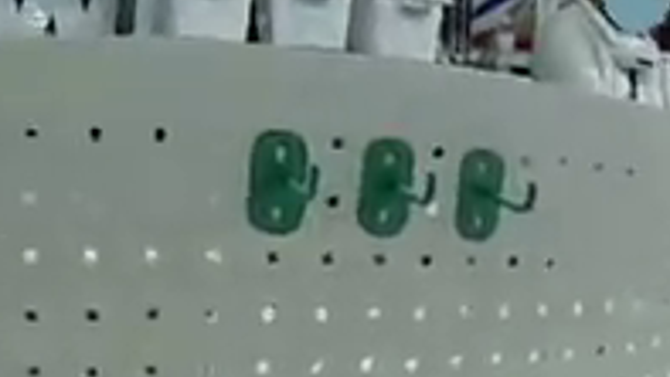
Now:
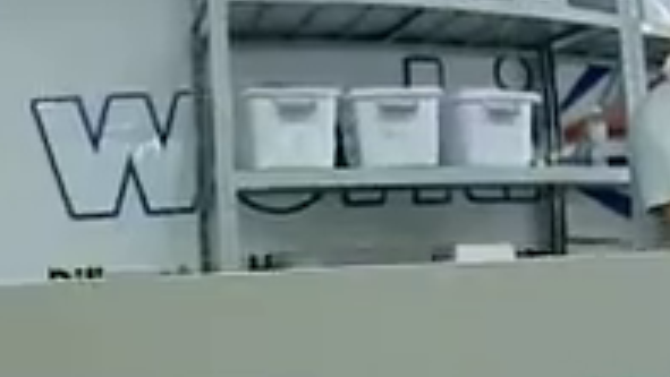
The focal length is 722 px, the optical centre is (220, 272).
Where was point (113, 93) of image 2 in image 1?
out of view
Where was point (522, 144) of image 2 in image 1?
[429, 42]
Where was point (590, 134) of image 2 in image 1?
[497, 42]
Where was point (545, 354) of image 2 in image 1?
[349, 111]
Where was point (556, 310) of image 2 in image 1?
[357, 86]
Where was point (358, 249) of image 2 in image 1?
hidden
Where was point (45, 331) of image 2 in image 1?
[67, 61]
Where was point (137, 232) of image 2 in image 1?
hidden
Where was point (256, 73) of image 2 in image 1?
out of view
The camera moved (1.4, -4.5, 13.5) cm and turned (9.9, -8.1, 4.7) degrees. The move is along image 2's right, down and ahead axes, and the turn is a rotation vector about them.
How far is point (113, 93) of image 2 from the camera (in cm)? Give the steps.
Match in image 1: out of view, so can't triangulate
Estimated depth ≈ 261.8 cm
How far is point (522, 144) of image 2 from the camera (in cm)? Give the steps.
Match in image 1: (429, 42)
Lens distortion: too large to triangulate
Estimated depth ≈ 225.0 cm
